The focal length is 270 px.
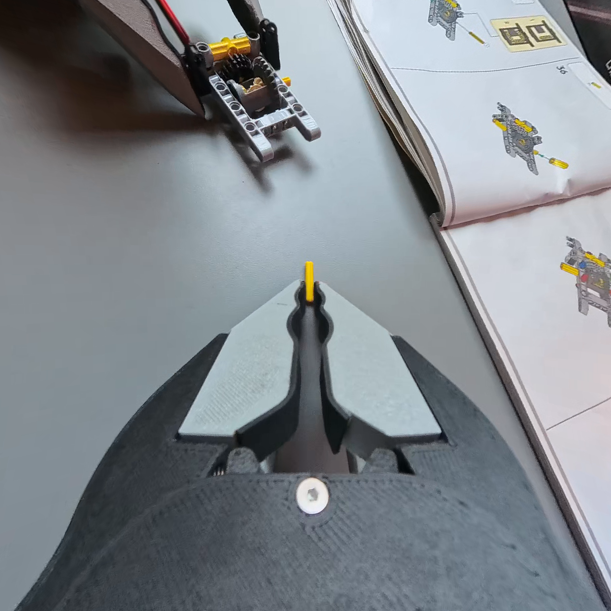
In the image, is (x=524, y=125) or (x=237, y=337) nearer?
(x=237, y=337)

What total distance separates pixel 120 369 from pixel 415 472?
0.135 m

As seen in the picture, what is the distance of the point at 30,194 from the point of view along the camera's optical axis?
0.483ft

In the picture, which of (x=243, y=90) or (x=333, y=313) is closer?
(x=333, y=313)

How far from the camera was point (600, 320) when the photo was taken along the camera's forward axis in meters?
0.168

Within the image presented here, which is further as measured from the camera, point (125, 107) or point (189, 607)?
point (125, 107)

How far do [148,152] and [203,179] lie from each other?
3.5 cm

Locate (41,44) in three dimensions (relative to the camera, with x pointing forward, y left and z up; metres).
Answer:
(0.171, 0.161, 0.158)

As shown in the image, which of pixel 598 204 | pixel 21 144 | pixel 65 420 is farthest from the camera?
pixel 598 204

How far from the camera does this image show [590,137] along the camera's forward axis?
0.637 feet

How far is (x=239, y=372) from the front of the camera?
0.265ft

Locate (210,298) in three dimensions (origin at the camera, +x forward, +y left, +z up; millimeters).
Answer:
(146, 50, 3)

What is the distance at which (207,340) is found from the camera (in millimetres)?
140

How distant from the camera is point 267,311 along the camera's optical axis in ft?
0.356

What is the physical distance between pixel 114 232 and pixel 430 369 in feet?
0.544

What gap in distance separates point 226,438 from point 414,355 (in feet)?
0.198

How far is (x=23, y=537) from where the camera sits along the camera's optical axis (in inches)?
4.36

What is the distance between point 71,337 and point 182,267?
2.37 inches

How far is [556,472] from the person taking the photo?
0.456 ft

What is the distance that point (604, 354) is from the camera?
0.162 meters

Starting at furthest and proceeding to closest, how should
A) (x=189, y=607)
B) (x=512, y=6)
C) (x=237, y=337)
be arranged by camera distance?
(x=512, y=6) → (x=237, y=337) → (x=189, y=607)

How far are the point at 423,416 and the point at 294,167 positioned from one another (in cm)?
16.1

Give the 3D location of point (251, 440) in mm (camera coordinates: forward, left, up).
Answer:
(65, 13, -33)
